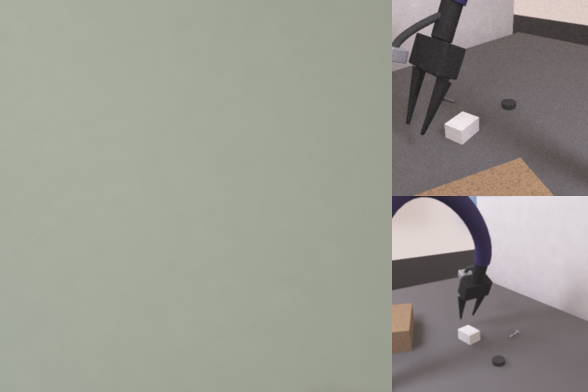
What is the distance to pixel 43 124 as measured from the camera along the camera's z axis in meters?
0.220

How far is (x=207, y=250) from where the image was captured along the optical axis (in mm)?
199

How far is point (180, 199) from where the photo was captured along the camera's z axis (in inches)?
8.22

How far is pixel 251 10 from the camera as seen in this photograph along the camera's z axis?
0.854 ft

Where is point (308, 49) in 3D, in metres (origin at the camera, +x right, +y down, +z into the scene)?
(0.063, -0.082, 0.251)

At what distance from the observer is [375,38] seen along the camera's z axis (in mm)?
257

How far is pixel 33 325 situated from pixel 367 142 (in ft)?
0.596

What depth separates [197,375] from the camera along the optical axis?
17.8cm

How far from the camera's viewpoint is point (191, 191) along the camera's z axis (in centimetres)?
21.1

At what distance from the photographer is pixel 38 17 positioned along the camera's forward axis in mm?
248

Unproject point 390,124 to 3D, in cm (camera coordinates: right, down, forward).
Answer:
(10.0, -3.7, 23.4)

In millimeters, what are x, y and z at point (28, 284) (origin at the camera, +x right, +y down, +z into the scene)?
(-73, 39, 187)

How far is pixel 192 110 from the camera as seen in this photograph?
0.229 m
